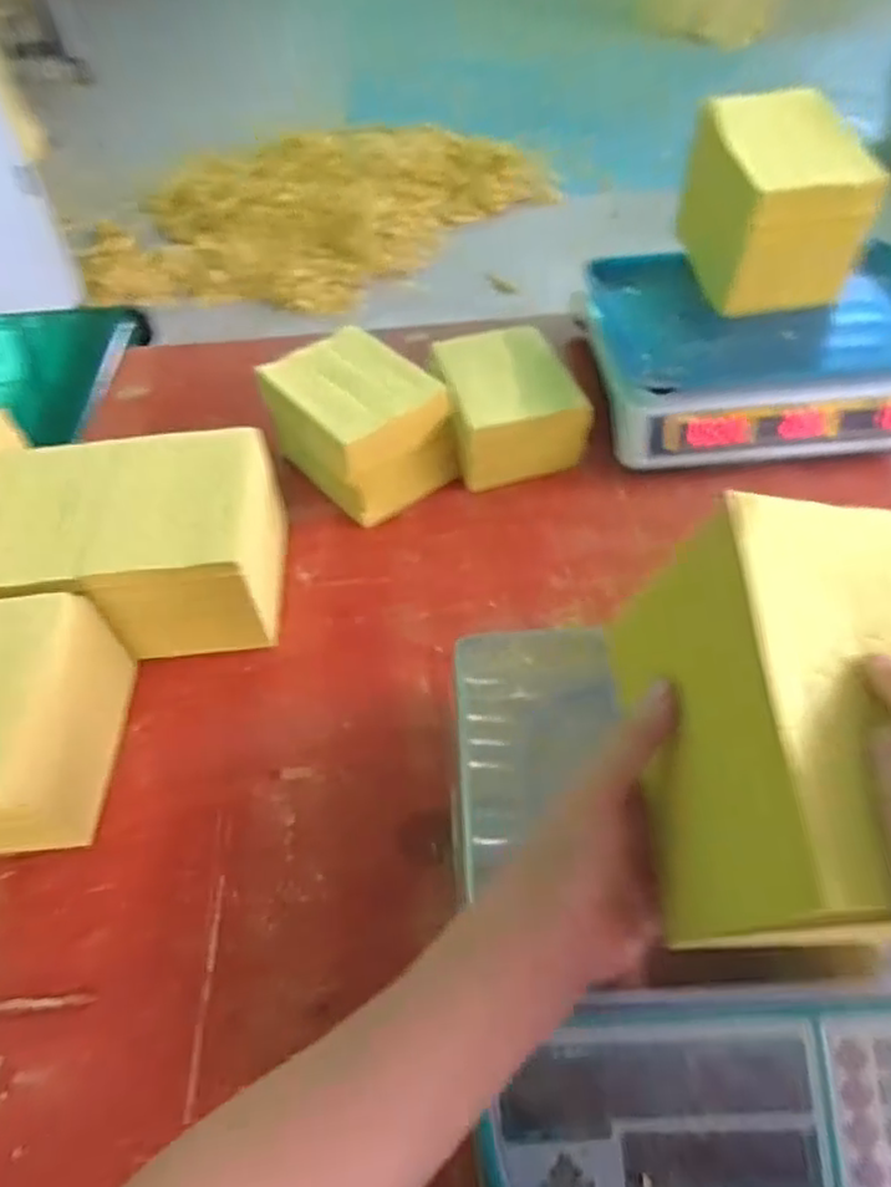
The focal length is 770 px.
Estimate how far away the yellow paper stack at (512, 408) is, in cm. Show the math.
Edge pixels: (498, 328), (537, 478)
Actual size ≈ 15.9 cm
Size in the image = √((537 − 498)² + (478 − 328)²) = 155 px
Distance = focal length × actual size / size in the image = 770 × 15.9 / 155 = 79.0 cm
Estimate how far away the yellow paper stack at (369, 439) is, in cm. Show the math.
Edge pixels: (324, 338), (401, 512)
Actual size ≈ 19.2 cm
Size in the image = √((401 − 324)² + (512 − 338)²) = 190 px
Distance = focal length × actual size / size in the image = 770 × 19.2 / 190 = 77.8 cm
